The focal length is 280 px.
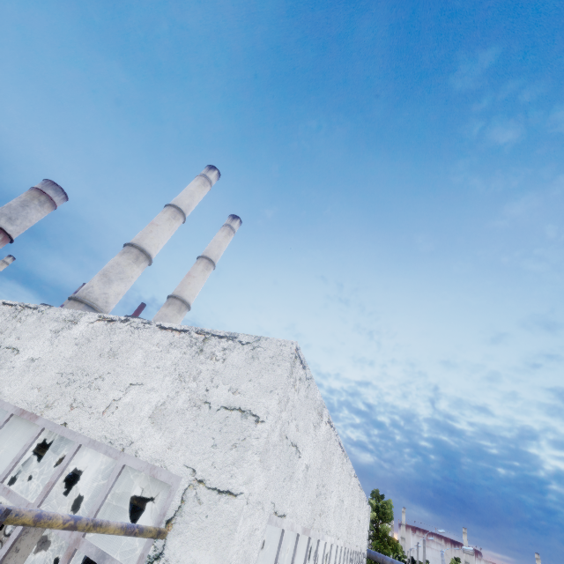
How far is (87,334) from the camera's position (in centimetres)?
793

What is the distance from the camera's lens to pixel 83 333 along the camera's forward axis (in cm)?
802

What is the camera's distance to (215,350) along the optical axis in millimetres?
6293

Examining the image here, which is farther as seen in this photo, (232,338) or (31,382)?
(31,382)

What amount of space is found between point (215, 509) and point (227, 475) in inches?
17.6

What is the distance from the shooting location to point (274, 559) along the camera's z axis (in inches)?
219

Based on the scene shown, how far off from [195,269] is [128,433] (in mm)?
27470

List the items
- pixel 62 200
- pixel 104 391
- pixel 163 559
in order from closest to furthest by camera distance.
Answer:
pixel 163 559, pixel 104 391, pixel 62 200

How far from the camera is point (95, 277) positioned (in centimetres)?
2202

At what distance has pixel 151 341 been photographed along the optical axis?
7043 millimetres

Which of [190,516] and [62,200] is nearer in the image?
[190,516]

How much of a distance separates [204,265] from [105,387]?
26676mm

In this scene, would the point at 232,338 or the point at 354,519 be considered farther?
the point at 354,519

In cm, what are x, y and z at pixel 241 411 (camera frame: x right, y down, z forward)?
(-75, 237, 517)

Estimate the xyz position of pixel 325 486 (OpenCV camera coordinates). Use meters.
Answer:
(1.35, 6.30, 8.71)

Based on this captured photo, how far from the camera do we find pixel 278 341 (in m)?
5.98

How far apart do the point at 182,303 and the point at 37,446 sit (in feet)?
75.0

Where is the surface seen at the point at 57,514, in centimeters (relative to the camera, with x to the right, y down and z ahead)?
(-227, 235, 286)

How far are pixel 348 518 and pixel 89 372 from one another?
13302mm

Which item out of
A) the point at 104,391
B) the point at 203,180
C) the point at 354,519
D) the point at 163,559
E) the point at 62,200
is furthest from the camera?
the point at 62,200

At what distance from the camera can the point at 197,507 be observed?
14.1ft

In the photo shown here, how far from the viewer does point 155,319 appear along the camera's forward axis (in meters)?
27.4

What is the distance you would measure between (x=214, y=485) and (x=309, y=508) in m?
4.22
